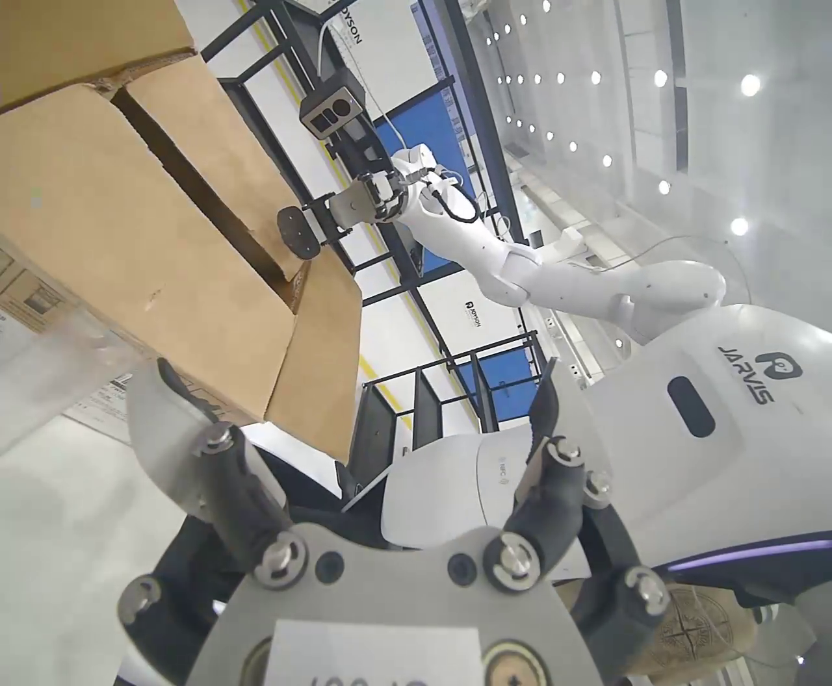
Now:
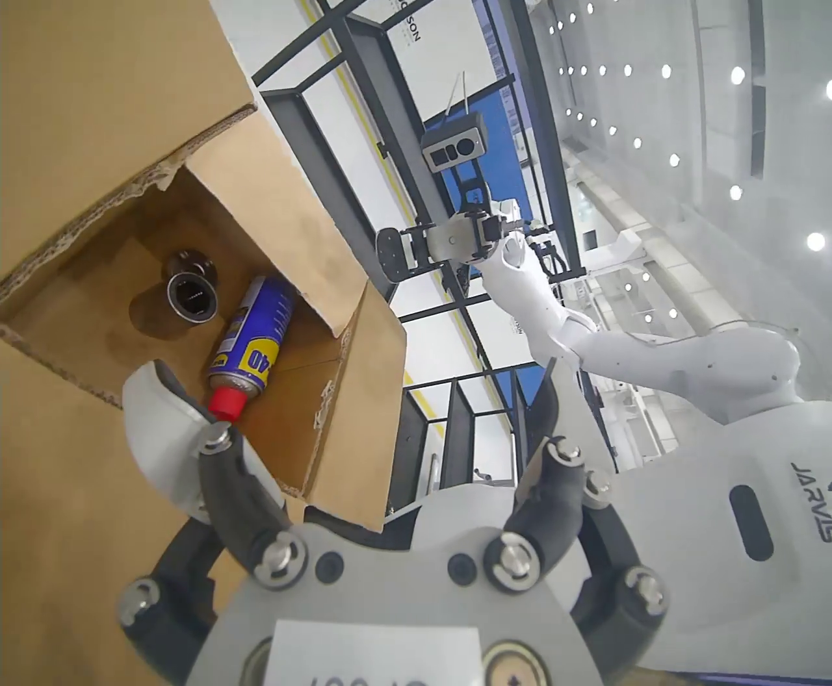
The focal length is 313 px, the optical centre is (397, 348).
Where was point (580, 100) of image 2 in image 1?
[519, 108]
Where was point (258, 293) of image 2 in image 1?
hidden
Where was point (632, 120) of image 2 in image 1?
[567, 125]
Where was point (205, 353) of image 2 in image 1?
hidden
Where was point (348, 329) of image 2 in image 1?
[300, 274]
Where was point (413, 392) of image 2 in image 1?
[379, 386]
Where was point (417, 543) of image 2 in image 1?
[387, 502]
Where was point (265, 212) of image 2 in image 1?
[206, 146]
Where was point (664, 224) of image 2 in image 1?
[602, 220]
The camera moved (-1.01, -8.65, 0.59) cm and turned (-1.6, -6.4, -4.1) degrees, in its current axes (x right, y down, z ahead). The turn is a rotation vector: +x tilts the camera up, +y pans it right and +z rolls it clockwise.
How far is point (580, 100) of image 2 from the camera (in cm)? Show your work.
Match in image 1: (519, 108)
Lens distortion: too large to triangulate
Depth ≈ 463.8 cm
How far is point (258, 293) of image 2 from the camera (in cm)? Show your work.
Match in image 1: hidden, so can't triangulate
Depth ≈ 38.7 cm
